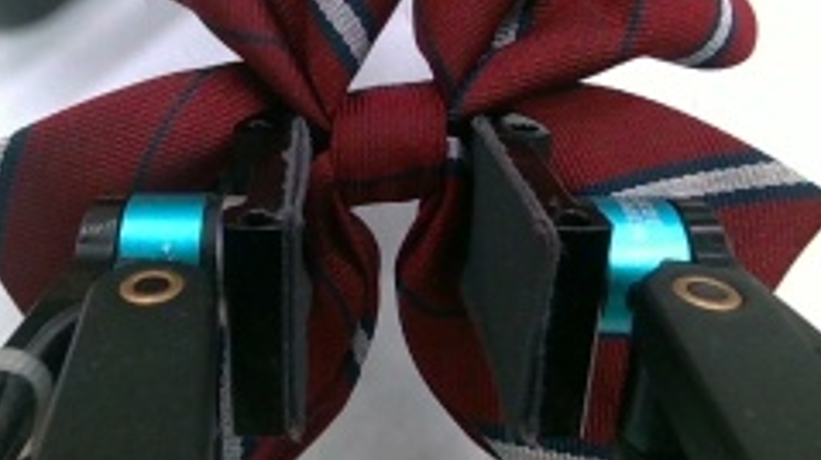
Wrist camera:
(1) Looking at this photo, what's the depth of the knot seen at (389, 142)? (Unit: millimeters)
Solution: I'd say 92 mm.
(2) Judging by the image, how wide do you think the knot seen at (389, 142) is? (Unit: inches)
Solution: Best guess: 0.6 in.
